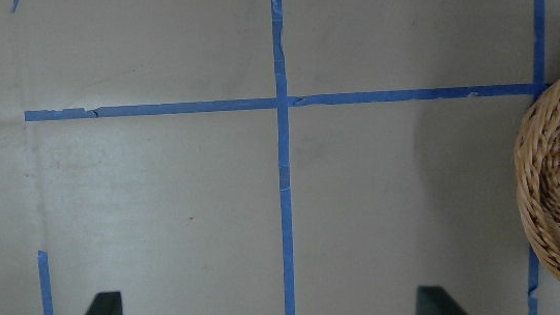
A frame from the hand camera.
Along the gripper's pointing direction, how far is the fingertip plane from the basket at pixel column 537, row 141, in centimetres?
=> 21.9 cm in the pointing direction.
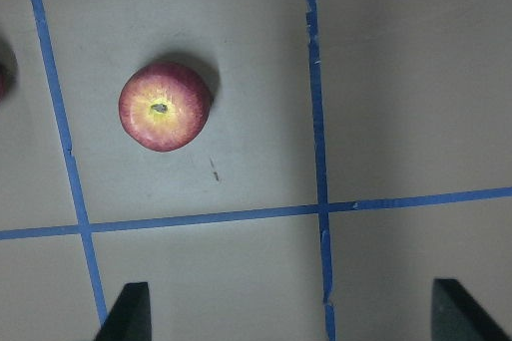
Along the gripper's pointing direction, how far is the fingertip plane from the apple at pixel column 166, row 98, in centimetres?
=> 21.5 cm in the pointing direction.
